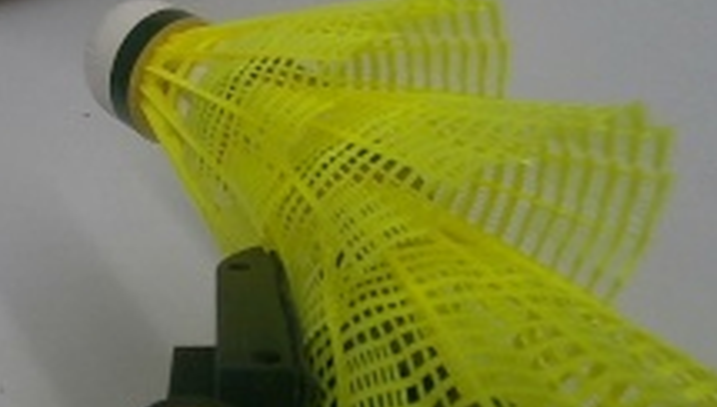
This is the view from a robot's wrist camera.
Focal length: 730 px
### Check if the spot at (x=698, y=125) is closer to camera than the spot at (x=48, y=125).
No.

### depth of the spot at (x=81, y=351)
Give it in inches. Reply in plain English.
About 6.7in from the camera.

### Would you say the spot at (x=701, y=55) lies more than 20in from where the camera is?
No.

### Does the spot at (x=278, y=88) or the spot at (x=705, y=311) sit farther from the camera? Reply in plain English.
The spot at (x=705, y=311) is deeper.

